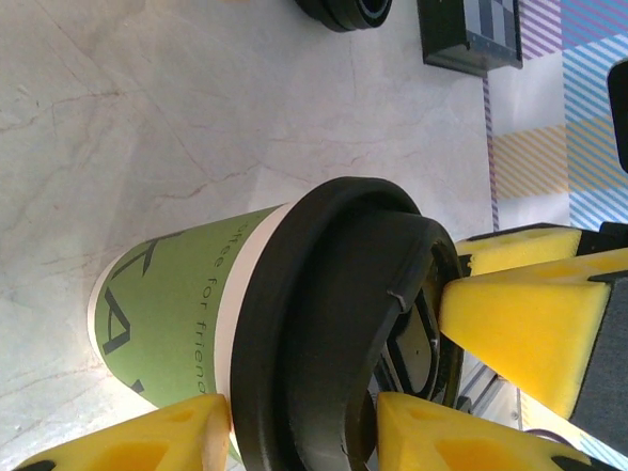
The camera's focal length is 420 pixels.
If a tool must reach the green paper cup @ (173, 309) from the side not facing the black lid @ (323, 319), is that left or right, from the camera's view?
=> Left.
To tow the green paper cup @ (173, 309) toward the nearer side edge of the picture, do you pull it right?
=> No.
